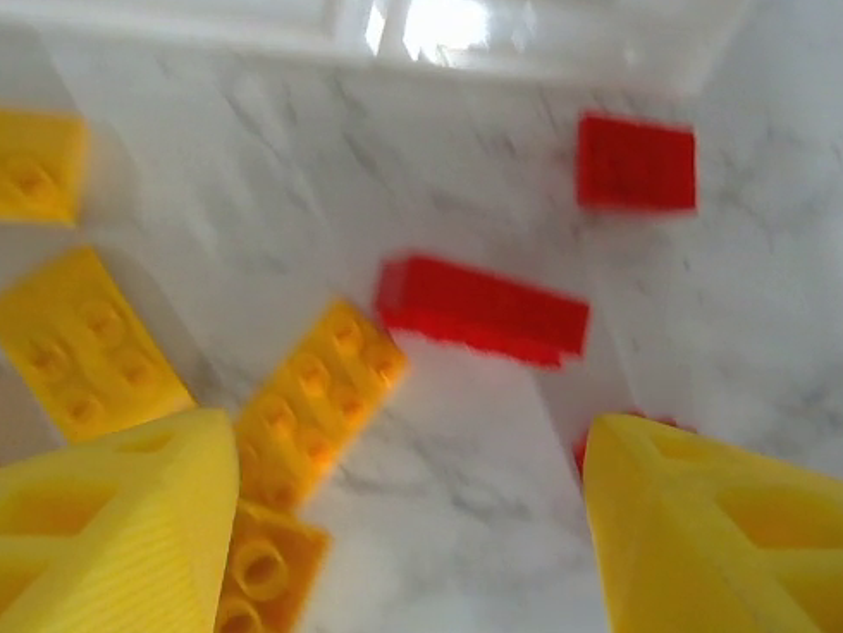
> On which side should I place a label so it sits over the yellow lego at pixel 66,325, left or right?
Left
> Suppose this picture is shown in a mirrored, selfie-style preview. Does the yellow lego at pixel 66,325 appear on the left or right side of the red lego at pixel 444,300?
Right
